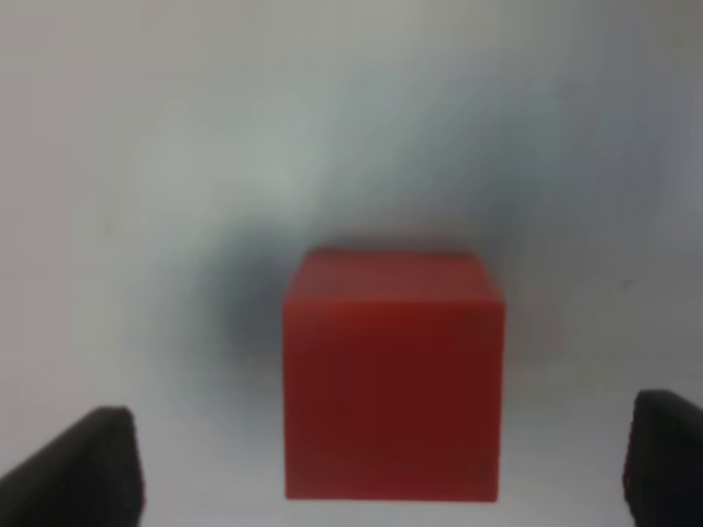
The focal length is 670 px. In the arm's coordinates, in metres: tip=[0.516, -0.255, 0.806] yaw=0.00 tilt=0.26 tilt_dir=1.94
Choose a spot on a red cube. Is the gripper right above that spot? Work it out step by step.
Red cube: pixel (391, 373)
Where the gripper would land: (368, 422)
Offset right in the image ≈ 0.004 m
Offset up in the image ≈ 0.009 m
Image right, in the arm's axes = (cos(yaw), sin(yaw)) = (cos(0.00), sin(0.00)) = (1.000, 0.000)
Image up, in the arm's axes = (-sin(yaw), cos(yaw)) = (0.000, 1.000)
Move = offset right × image right + offset up × image up = 0.004 × (1.000, 0.000) + 0.009 × (0.000, 1.000) = (0.004, 0.009) m
Goal = tip + move = (0.516, -0.255) + (0.004, 0.009) = (0.520, -0.246) m
Distance to move = √(0.004² + 0.009²) = 0.010 m
Lined up (within 0.02 m)? 0.010 < 0.02, so yes
